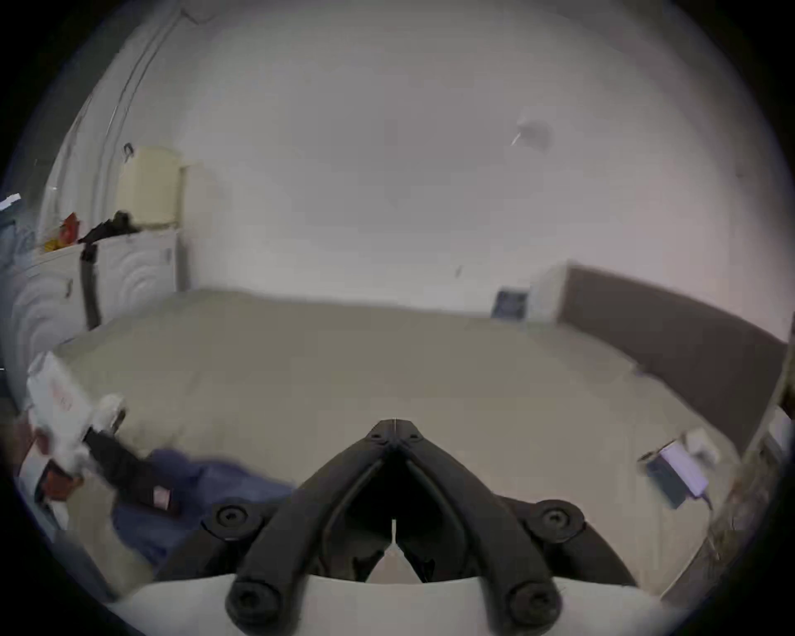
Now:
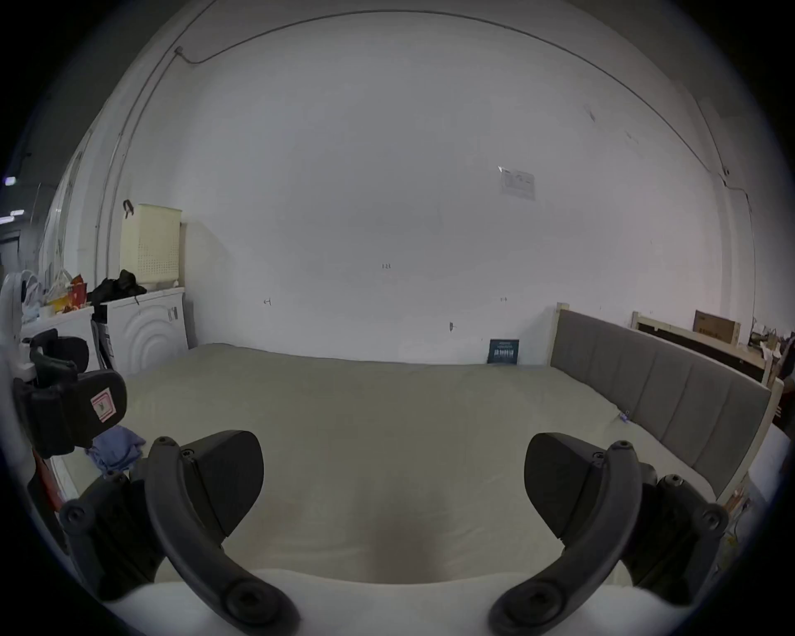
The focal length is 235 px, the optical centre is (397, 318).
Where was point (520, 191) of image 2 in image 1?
[532, 147]
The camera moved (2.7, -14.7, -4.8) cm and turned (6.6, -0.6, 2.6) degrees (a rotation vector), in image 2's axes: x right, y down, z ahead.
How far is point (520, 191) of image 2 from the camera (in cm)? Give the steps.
Same point in image 1: (532, 147)
Lens distortion: too large to triangulate
Estimated depth ≈ 102.9 cm
